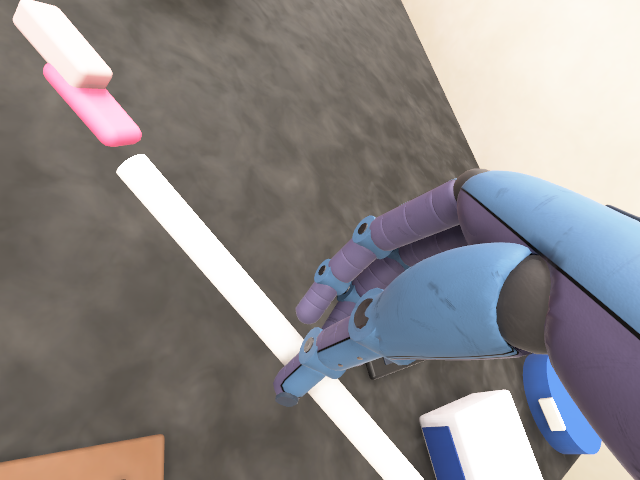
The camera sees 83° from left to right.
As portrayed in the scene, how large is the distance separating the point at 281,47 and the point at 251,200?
0.271 meters

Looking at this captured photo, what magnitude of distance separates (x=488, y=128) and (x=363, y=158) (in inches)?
46.56

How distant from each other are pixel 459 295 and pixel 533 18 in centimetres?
167.7

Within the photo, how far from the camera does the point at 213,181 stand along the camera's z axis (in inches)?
13.42

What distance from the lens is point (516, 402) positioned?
48.9 centimetres

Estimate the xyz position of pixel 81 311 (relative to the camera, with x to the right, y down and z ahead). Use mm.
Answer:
(-156, 47, 236)

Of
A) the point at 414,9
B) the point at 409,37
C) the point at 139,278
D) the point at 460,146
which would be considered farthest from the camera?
the point at 414,9

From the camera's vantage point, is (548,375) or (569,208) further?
(548,375)

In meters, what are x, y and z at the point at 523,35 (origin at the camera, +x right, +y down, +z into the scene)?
(0.766, -0.769, 1.358)

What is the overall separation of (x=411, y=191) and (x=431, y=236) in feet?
1.336

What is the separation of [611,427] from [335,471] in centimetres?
28.6

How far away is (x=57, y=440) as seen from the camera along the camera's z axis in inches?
8.03

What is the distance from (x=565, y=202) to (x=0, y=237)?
295 mm

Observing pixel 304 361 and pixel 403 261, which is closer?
pixel 304 361

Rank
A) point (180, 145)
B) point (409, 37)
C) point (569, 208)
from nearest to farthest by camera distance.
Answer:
point (569, 208) < point (180, 145) < point (409, 37)

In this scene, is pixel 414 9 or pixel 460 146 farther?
pixel 414 9

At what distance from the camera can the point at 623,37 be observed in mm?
1135

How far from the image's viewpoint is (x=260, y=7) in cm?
51.3

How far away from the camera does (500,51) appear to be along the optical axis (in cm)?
142.3

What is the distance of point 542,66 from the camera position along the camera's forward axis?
4.298ft

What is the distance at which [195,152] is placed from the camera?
342mm

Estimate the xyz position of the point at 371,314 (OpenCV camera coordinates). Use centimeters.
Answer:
(1.7, 2.5, 12.0)

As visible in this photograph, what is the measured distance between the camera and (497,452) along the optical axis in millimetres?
347
